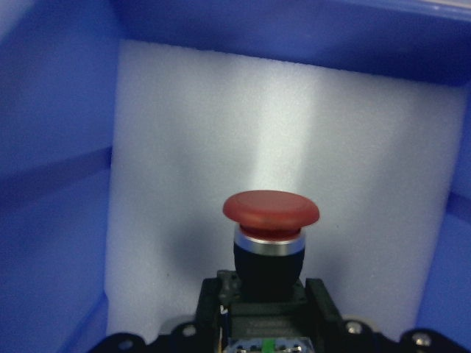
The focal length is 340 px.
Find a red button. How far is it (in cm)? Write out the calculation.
Location: (280, 212)
Endpoints: (224, 213), (319, 213)
Apparent span = 319 - 224 = 95 px
True span: about 4.2 cm
Distance = focal length * true span / apparent span = 340 * 4.2 / 95 = 15.0 cm
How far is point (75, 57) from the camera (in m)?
0.129
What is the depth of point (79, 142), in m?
0.144
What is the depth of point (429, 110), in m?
0.174
